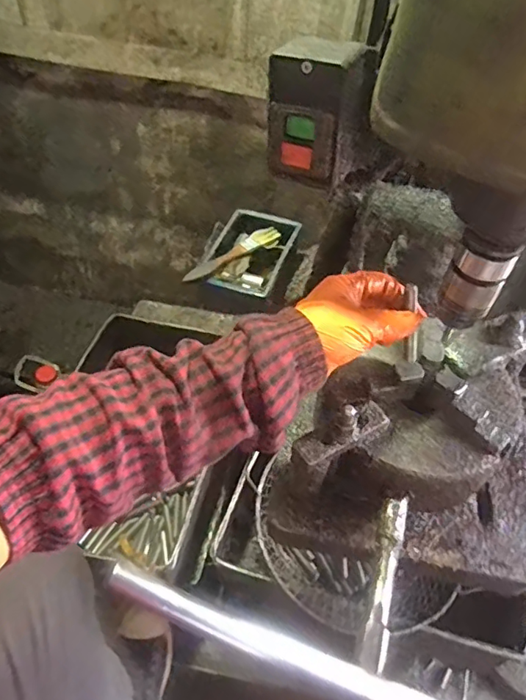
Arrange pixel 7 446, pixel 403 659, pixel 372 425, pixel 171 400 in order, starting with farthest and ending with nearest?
pixel 403 659 → pixel 372 425 → pixel 171 400 → pixel 7 446

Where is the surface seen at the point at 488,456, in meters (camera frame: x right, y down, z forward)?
(0.207, 0.098, 0.487)

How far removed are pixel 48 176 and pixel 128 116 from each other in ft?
1.32

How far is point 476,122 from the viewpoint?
255 mm

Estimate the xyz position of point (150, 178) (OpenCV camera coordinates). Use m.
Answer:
(-0.336, -0.515, 1.594)

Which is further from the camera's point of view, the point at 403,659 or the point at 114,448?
the point at 403,659

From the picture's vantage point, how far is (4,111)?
1.50 metres

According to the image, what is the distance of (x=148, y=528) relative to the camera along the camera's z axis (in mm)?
833

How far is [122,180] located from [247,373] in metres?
1.42

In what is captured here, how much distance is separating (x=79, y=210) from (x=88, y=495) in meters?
1.62

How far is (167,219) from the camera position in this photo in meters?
1.69

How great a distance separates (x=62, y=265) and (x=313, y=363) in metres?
1.76

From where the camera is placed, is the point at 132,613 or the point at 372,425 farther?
the point at 132,613

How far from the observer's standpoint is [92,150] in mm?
1589

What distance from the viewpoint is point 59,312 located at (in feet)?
6.79

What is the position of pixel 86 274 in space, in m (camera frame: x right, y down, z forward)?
(-0.662, -0.285, 1.988)

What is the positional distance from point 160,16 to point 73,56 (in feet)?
0.83

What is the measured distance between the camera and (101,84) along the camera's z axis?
1370 millimetres

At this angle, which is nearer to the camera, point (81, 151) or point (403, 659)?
point (403, 659)

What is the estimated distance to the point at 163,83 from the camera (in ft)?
4.24

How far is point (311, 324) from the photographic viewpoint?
419 millimetres

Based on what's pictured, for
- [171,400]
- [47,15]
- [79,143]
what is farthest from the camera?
[79,143]

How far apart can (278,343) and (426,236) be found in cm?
25.3
